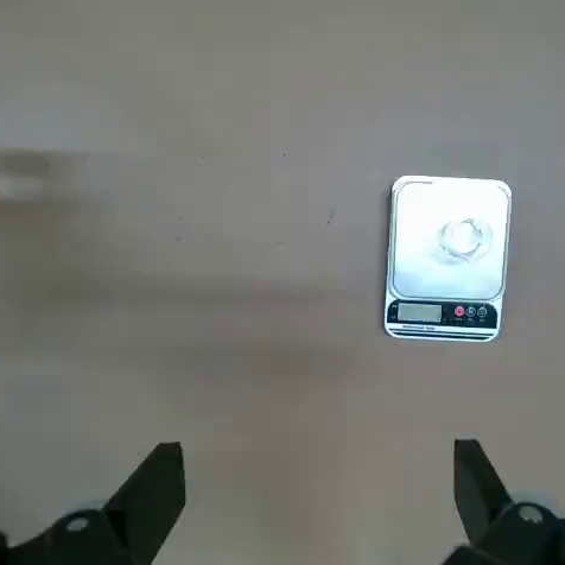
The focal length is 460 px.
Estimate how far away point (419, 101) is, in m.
0.570
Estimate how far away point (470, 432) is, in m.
0.622
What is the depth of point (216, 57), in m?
0.568
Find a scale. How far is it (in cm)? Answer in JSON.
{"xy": [450, 221], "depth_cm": 55.9}
